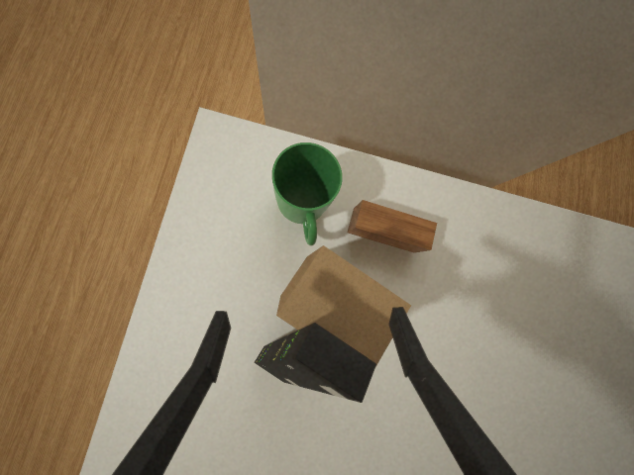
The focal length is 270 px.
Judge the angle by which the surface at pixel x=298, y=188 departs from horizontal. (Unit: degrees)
~0°
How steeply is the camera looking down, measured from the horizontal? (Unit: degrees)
~80°
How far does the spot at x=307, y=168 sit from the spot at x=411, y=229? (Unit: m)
~0.153 meters
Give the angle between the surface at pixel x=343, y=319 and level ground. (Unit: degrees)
~0°
